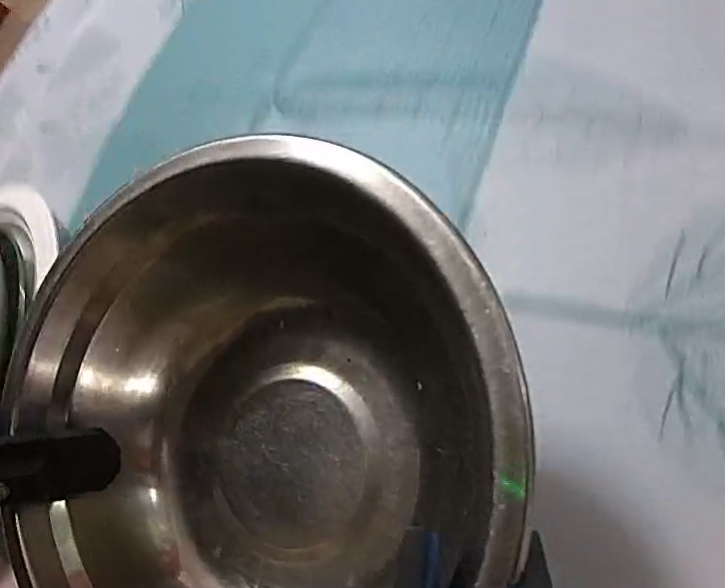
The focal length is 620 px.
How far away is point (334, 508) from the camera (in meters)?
0.158

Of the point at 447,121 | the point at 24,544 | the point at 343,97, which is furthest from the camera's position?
the point at 343,97

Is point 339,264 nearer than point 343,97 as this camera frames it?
Yes

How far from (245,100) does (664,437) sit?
23.7 centimetres

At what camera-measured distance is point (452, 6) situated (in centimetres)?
25.6

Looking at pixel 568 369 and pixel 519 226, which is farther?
pixel 519 226

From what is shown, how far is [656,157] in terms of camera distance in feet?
0.625

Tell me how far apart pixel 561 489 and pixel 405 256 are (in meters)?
0.089

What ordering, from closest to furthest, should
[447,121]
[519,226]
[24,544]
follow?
[24,544] → [519,226] → [447,121]

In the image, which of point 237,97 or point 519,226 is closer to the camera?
point 519,226

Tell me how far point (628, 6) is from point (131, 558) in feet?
0.895

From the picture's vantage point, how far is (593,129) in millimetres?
204

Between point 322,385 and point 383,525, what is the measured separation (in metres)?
0.042

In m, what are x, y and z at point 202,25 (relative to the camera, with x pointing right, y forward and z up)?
(-0.100, 0.334, 0.162)

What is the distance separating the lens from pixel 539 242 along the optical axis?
197mm

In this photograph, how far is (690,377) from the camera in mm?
160

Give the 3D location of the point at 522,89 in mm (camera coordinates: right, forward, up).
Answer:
(59, 223, 81)

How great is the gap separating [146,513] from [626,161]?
0.635 ft

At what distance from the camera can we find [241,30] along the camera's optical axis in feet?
1.031

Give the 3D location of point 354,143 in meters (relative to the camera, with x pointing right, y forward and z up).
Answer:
(-0.005, 0.246, 0.062)

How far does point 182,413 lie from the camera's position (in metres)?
0.177

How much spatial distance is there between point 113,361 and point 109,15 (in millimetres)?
353

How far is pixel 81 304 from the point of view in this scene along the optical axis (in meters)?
0.162
